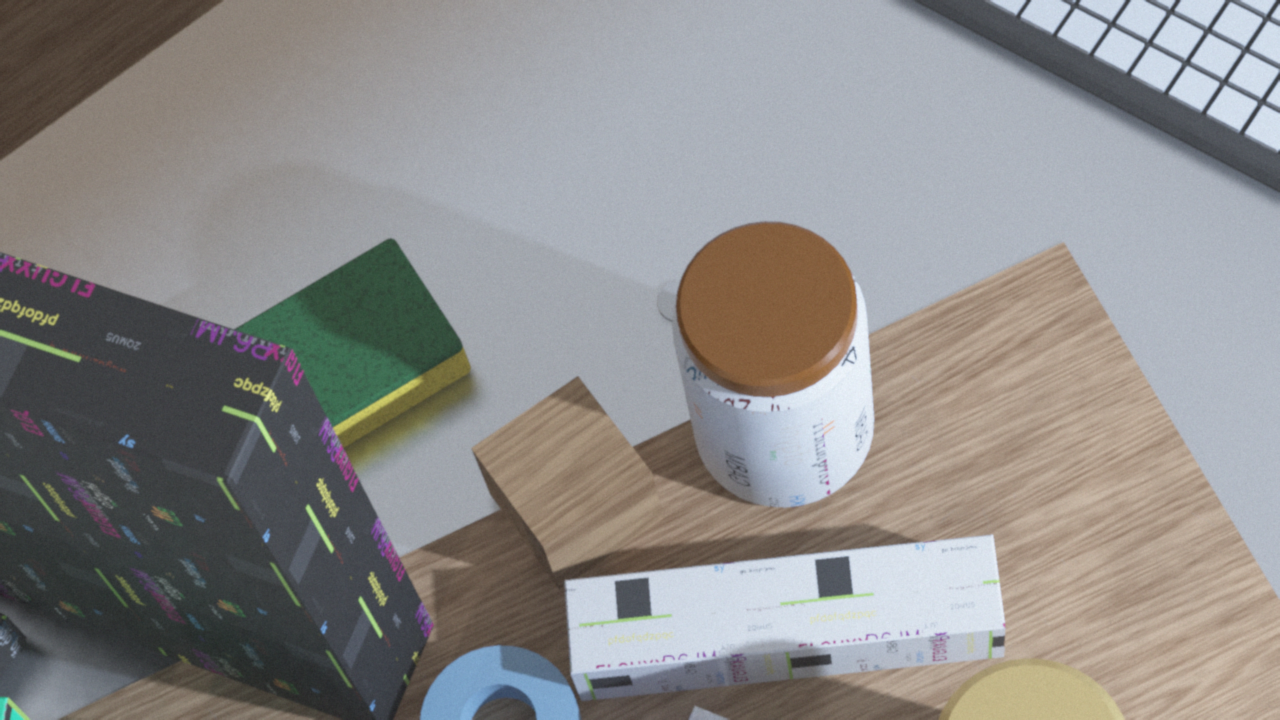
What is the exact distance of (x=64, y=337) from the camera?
99.6cm

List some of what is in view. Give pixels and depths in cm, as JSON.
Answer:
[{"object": "box", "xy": [785, 618], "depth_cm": 119.9}, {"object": "sponge", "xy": [367, 340], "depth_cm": 128.0}]

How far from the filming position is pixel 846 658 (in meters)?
1.209

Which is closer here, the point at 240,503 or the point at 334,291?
the point at 240,503

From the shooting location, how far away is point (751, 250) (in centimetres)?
116.4

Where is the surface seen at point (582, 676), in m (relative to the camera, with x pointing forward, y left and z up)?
(1.204, 0.023, -0.129)

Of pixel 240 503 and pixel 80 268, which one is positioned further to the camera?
pixel 80 268

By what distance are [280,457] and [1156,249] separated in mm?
457

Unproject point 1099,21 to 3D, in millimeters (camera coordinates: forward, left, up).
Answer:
(1321, -206, 152)

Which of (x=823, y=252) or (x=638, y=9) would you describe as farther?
(x=638, y=9)

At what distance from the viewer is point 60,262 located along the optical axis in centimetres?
134.4

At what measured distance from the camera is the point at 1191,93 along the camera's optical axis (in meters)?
1.303

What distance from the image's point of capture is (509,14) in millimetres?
1373

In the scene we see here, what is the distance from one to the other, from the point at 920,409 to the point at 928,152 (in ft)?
0.411

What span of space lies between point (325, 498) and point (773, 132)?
1.160 ft

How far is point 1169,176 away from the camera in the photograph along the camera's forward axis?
51.43 inches

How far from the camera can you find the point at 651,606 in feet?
3.961

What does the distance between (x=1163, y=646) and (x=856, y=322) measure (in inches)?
7.78
